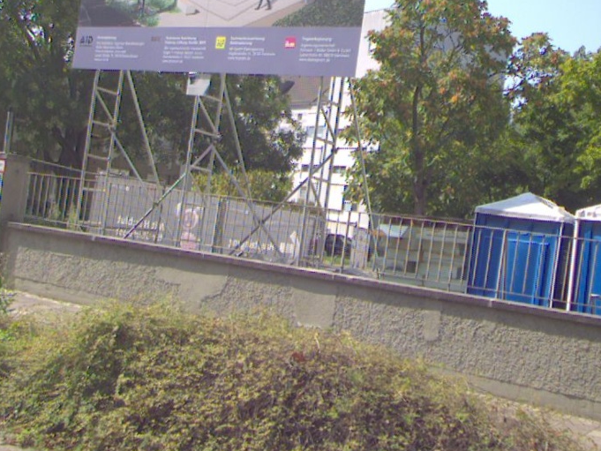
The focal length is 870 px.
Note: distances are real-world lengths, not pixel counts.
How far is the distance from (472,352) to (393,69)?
105 feet

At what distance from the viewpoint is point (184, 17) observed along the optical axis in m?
12.5

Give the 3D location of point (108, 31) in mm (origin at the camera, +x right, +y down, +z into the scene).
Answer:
(-2889, -2832, 13257)

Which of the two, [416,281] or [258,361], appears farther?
[416,281]

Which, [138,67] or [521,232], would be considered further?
[138,67]

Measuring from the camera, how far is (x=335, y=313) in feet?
33.6

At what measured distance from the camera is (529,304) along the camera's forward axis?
32.2 feet

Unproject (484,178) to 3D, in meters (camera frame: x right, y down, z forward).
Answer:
(9.00, -2.19, 42.54)

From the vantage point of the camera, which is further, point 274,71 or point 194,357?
point 274,71

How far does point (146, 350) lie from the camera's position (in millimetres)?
6055

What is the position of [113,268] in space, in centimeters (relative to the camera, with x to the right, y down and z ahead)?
(-260, 58, 1212)

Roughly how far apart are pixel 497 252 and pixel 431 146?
27525 mm

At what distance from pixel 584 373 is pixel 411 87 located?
104 feet

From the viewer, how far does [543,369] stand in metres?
8.93

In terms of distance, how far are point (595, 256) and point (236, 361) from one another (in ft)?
18.5

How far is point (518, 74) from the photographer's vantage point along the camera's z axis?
3918 cm

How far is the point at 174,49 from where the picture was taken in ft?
41.2

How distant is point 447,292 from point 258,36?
13.7ft

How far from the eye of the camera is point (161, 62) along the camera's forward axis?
12.7 m

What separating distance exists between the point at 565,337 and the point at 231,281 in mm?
4225

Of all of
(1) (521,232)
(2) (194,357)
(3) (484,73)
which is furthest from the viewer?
(3) (484,73)

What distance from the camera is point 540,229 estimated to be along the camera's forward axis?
1026 cm

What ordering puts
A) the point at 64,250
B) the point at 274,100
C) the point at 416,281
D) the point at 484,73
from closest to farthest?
the point at 416,281 < the point at 64,250 < the point at 274,100 < the point at 484,73
